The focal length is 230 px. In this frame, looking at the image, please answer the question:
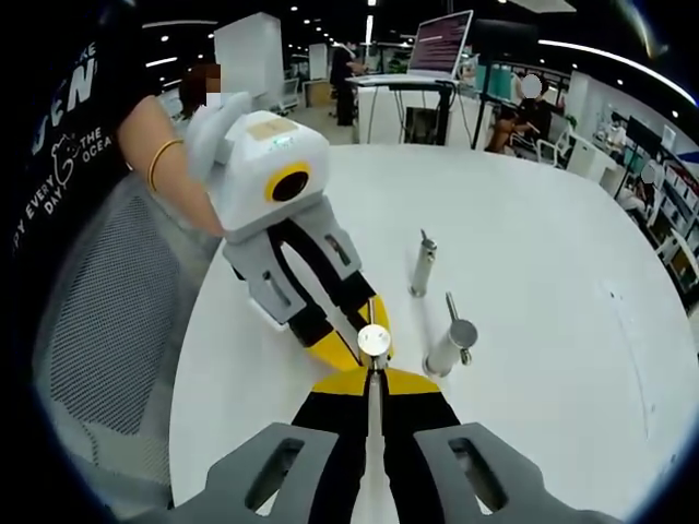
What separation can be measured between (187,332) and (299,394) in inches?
5.70

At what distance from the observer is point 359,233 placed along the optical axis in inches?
11.20

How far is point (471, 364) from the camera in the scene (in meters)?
0.173

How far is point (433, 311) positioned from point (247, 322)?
0.180 m

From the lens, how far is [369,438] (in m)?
0.137

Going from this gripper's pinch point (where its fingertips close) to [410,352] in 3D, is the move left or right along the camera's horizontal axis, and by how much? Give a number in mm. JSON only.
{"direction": "right", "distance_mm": 35}

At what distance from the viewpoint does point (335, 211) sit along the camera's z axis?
31.6 cm

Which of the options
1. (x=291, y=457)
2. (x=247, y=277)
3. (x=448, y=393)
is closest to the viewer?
(x=291, y=457)

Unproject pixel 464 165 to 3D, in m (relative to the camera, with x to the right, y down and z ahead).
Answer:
(0.219, -0.220, 0.436)

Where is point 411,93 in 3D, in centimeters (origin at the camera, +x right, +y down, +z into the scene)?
(38.4, -141.0, 147.2)

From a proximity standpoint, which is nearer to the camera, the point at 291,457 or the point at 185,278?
the point at 291,457

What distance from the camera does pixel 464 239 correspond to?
27.6cm

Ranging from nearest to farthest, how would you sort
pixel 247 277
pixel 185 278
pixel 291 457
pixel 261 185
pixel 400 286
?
pixel 291 457, pixel 261 185, pixel 247 277, pixel 400 286, pixel 185 278

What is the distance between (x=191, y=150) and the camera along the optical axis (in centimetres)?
7.8

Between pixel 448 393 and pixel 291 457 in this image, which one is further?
pixel 448 393

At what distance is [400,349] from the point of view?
0.186 m

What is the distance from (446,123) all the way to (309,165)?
0.801m

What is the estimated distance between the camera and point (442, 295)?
22.2cm

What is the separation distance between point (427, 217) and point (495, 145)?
6.790ft

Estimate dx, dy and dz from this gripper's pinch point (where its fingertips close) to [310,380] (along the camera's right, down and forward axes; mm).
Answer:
(-47, 30, 43)

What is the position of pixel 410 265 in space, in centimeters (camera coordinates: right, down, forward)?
(5.0, -0.1, 24.8)

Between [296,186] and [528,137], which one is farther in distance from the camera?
[528,137]

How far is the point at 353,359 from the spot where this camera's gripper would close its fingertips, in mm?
19

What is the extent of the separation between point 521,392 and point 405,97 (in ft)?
6.679

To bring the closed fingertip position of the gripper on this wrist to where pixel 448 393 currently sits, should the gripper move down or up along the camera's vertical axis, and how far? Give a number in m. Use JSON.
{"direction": "down", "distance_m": 0.040}

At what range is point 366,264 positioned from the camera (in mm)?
249

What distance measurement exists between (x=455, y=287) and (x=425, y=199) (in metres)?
0.167
